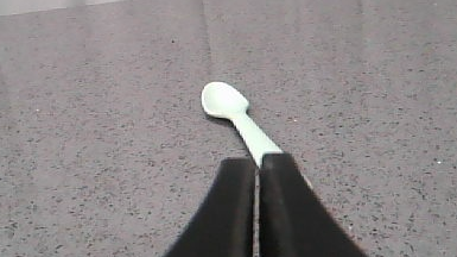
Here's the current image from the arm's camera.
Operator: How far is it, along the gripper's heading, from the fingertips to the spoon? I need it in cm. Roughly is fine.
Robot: 29
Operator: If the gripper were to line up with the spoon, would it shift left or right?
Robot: left
